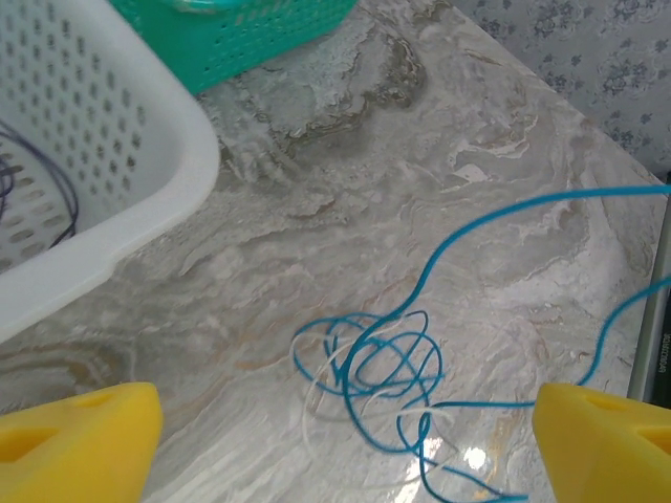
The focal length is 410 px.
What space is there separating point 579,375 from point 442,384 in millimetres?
123

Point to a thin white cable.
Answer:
(304, 416)

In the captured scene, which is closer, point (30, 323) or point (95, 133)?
point (30, 323)

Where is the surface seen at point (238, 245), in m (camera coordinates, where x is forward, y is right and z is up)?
(0.256, -0.063, 0.004)

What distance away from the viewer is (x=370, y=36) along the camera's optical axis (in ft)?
1.332

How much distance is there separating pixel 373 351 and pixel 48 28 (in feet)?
0.759

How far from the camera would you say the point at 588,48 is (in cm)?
50.8

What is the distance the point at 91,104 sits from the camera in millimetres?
183

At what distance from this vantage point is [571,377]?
11.97 inches

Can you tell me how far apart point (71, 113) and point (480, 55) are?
427 mm

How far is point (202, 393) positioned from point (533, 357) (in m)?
0.230

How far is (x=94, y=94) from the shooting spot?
180 mm

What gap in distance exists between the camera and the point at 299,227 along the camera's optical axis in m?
0.277

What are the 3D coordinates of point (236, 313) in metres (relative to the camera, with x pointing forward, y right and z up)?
(0.237, -0.060, -0.035)

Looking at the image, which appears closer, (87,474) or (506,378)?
(87,474)

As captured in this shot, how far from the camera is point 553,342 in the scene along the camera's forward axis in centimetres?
31.4

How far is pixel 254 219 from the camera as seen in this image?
10.55 inches

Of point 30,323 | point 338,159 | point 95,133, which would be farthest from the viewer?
point 338,159
